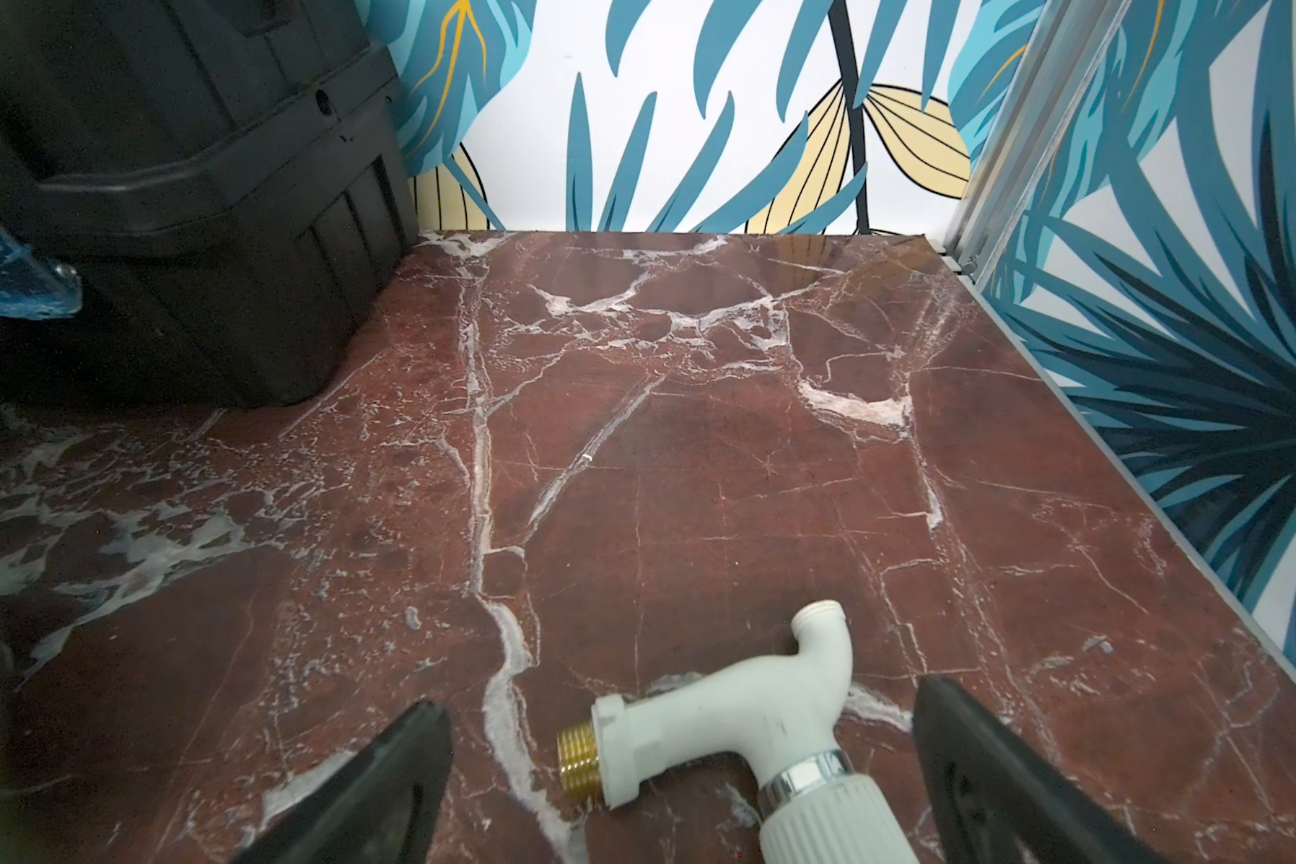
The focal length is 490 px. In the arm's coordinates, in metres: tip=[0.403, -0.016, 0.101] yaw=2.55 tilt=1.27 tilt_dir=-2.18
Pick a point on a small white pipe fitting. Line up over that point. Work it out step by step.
Small white pipe fitting: pixel (719, 735)
Going straight down, the gripper lands at: (669, 805)
Gap right in the picture: about 0.014 m
Gap up in the picture: about 0.013 m
Picture right, in the arm's axes = (cos(yaw), sin(yaw)) = (cos(2.55), sin(2.55)) = (-0.830, 0.558)
Picture up, in the arm's axes = (-sin(yaw), cos(yaw)) = (-0.558, -0.830)
Move = gap right * picture right + gap up * picture up = 0.014 * (-0.830, 0.558) + 0.013 * (-0.558, -0.830) = (-0.019, -0.003) m
Target = tip + move = (0.403, -0.016) + (-0.019, -0.003) = (0.384, -0.019) m
Length of the move = sqrt((-0.019)^2 + (-0.003)^2) = 0.019 m
Lined up to begin with (within 0.02 m)? 0.019 < 0.02, so yes
